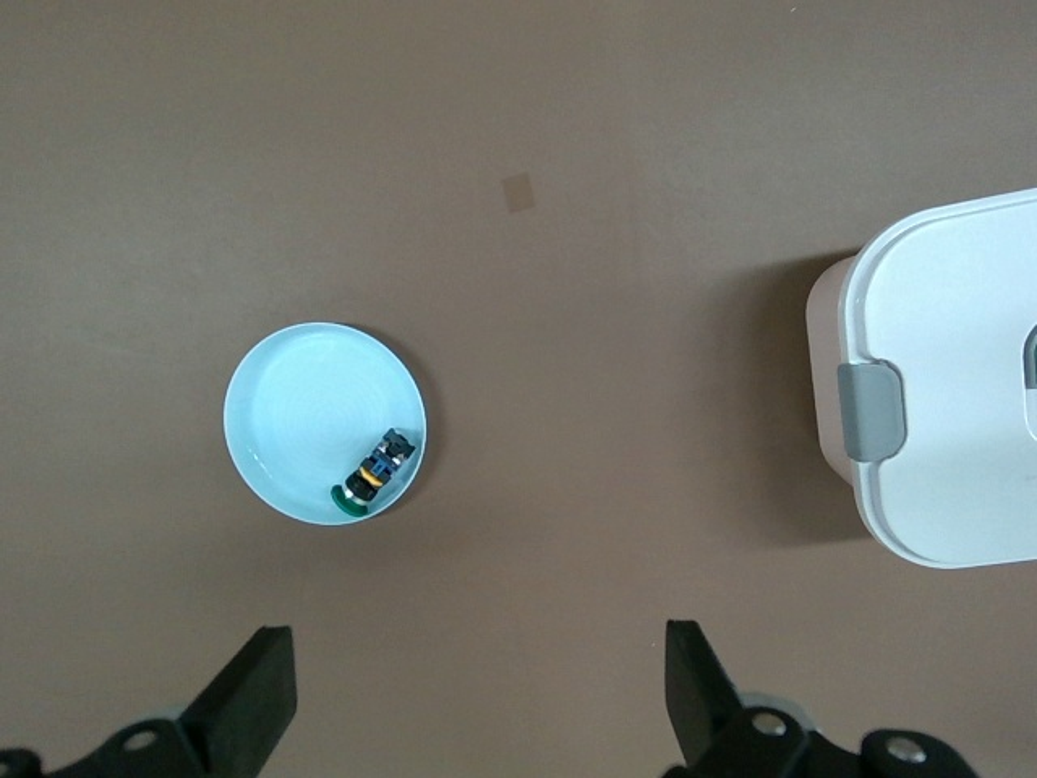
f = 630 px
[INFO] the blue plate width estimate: 19 cm.
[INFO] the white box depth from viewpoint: 40 cm.
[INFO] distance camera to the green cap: 54 cm.
